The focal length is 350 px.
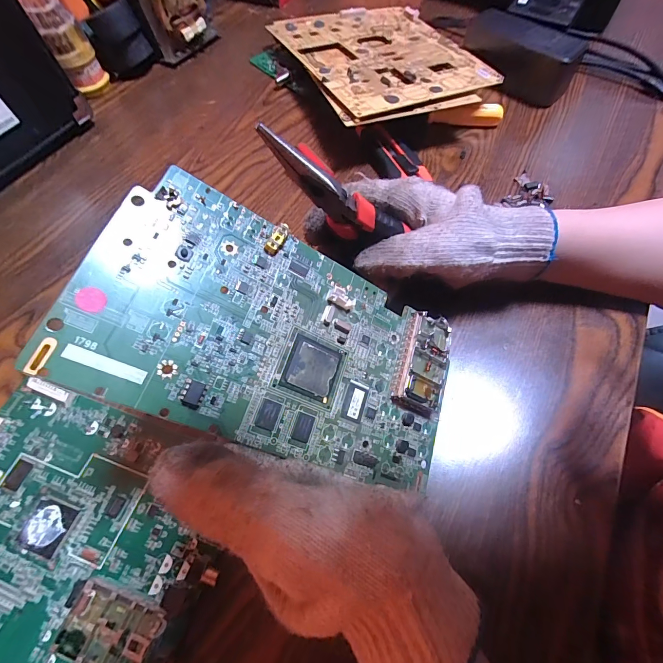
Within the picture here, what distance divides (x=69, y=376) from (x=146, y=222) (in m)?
0.069

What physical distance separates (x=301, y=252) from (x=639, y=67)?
1.623 feet

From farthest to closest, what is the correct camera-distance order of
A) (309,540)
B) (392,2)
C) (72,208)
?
1. (392,2)
2. (72,208)
3. (309,540)

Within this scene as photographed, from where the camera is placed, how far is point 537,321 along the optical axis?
0.275 metres

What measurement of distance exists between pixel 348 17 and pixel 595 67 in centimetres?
31.4

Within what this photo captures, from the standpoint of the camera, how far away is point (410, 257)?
0.221 meters

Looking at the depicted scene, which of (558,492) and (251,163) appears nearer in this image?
(558,492)

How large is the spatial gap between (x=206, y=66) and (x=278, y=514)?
565mm

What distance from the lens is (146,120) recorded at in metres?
0.431

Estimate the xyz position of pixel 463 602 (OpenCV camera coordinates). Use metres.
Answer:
(0.056, 0.115, 0.141)

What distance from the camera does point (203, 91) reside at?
45.4cm

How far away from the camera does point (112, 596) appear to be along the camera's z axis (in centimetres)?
19.9

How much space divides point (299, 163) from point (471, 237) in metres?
0.113

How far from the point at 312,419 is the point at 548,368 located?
19.8 centimetres

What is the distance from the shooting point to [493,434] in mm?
707

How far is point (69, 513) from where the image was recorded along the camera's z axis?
0.226m

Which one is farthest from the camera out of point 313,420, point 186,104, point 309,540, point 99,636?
point 186,104

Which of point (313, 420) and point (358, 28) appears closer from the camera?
point (313, 420)

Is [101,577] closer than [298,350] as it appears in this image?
No

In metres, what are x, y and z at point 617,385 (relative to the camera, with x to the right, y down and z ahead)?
(0.215, 0.041, 0.248)

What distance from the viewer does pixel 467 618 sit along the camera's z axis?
137 mm

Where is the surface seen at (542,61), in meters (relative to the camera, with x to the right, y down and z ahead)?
(0.222, -0.282, 0.361)

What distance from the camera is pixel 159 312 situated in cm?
14.9
